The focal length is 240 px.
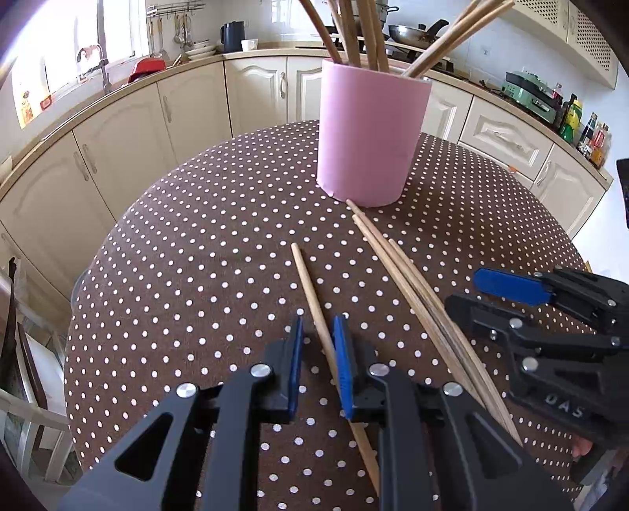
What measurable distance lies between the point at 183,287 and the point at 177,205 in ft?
0.326

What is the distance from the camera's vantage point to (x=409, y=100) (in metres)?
0.129

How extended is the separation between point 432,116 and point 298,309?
1020 millimetres

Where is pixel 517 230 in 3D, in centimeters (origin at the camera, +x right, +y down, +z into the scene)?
(24.0, -3.9, 21.3)

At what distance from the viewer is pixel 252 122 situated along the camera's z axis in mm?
1229

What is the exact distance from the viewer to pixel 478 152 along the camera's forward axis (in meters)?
0.793

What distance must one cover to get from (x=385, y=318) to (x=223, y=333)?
102 millimetres

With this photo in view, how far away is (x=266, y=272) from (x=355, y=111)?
13.0cm

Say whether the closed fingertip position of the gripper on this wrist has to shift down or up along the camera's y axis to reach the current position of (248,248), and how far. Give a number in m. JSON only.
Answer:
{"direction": "up", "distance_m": 0.046}

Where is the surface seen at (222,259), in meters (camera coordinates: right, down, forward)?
(-0.069, -0.003, 0.169)

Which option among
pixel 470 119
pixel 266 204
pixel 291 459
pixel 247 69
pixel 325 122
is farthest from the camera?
pixel 247 69

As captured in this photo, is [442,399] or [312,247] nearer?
[442,399]

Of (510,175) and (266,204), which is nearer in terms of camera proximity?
(266,204)

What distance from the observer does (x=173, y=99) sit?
2.773 ft

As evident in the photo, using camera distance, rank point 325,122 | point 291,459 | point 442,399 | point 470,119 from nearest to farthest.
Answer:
point 442,399 → point 291,459 → point 325,122 → point 470,119

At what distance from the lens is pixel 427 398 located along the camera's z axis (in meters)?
0.067

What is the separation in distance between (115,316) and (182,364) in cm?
7.4

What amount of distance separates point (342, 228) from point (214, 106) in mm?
1423

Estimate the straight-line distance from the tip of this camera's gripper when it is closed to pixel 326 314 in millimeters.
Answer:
19

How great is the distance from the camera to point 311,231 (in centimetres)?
19.0

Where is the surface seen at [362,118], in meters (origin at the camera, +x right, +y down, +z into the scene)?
(0.032, -0.102, 0.146)

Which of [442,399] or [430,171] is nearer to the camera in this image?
[442,399]

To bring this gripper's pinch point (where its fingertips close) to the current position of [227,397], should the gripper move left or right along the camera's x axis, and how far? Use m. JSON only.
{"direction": "left", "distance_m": 0.026}

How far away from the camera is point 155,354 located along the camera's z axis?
0.121 meters

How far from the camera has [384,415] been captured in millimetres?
65

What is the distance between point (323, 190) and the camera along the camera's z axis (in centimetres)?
22.4

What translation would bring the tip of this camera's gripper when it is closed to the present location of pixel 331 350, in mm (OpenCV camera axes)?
(9, 15, 1)
